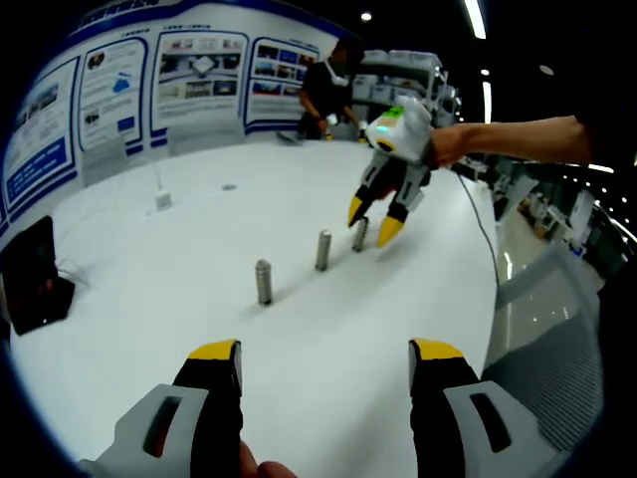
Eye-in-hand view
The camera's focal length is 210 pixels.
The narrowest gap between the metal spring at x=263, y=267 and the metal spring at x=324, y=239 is 0.079 metres.
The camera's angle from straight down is 56 degrees.
